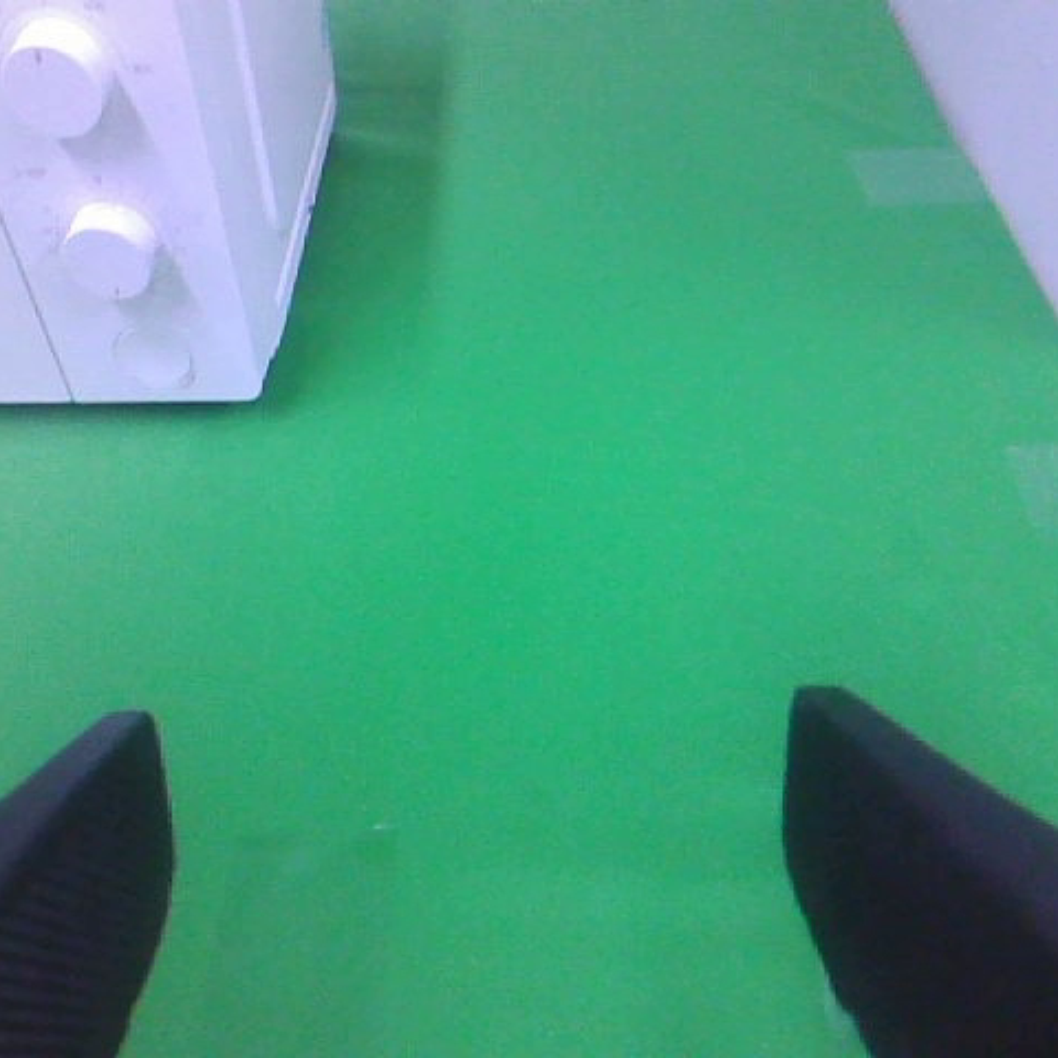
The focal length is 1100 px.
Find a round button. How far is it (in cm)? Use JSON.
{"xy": [153, 353], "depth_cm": 50.7}
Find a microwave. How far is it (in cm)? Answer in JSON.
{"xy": [20, 203], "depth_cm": 45.1}
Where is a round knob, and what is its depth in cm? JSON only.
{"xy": [54, 67], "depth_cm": 39.3}
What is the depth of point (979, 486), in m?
0.50
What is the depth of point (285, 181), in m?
0.56
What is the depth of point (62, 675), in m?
0.42
